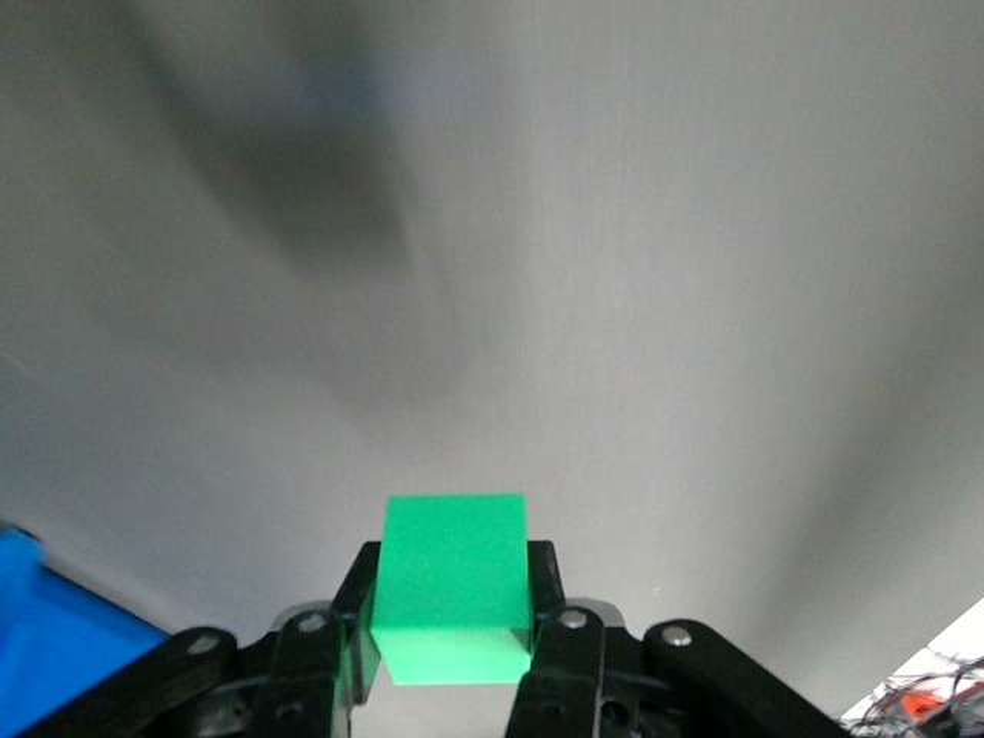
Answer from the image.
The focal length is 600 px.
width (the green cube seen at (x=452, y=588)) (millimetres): 34
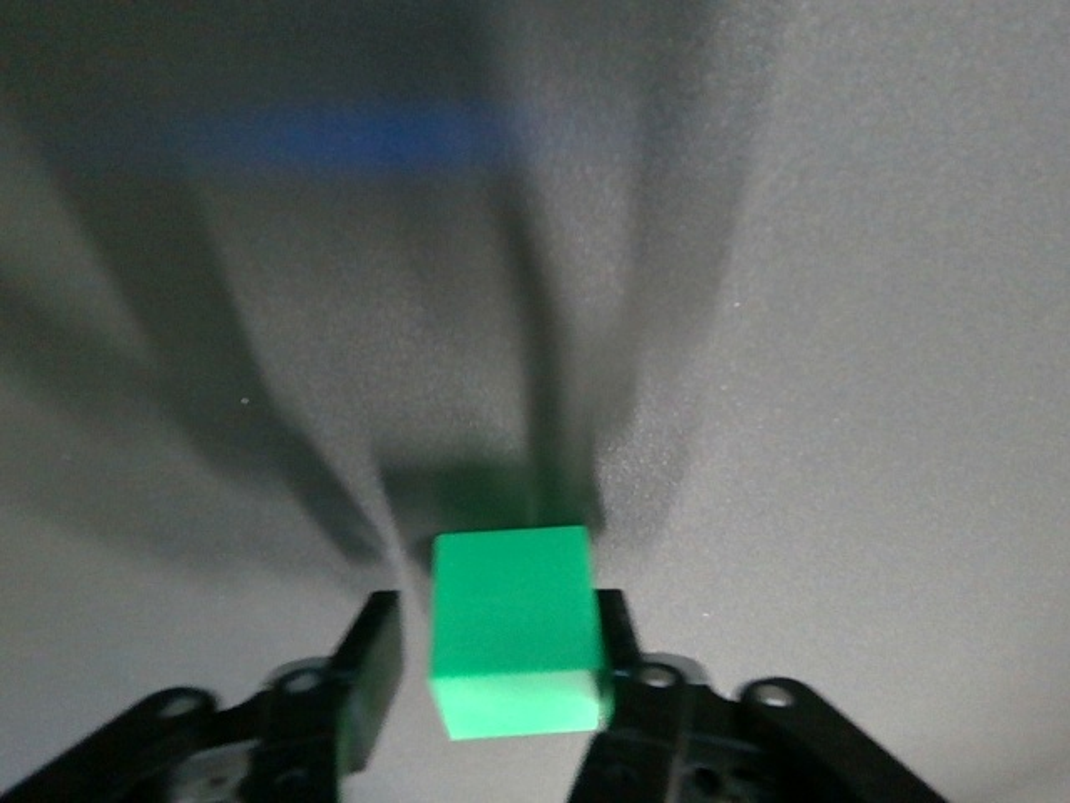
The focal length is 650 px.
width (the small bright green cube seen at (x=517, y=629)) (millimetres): 34
